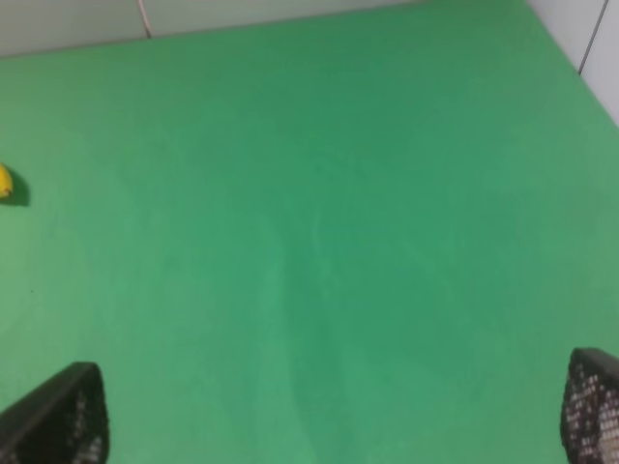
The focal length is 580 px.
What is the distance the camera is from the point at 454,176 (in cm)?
47.8

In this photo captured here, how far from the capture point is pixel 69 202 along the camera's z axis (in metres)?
0.483

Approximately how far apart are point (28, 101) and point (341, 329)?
39.8 cm

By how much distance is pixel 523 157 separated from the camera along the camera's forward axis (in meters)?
0.489

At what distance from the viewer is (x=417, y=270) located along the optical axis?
0.419 m

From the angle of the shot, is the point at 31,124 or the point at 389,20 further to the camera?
the point at 389,20

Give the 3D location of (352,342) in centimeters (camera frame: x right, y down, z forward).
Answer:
(3.0, 7.0, 38.4)

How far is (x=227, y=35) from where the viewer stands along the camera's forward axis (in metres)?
0.631

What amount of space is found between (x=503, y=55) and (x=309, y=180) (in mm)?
251

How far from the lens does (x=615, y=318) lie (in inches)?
15.17

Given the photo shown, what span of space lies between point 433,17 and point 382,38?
6.6 cm

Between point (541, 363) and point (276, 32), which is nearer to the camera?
point (541, 363)

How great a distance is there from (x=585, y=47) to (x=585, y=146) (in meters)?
0.115

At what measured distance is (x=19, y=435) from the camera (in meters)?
0.084

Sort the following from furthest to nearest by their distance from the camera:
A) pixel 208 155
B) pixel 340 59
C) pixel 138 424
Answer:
pixel 340 59 → pixel 208 155 → pixel 138 424

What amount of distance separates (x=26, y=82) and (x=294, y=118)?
283mm

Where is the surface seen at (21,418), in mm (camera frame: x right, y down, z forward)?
(-42, 27, 87)

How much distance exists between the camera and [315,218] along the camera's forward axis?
45.7 cm

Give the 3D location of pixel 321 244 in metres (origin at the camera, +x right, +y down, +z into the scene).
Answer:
(0.011, 0.006, 0.440)

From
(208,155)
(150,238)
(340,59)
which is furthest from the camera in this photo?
(340,59)

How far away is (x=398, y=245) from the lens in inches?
17.14

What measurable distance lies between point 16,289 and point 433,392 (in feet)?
0.991

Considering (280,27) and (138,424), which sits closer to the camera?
(138,424)
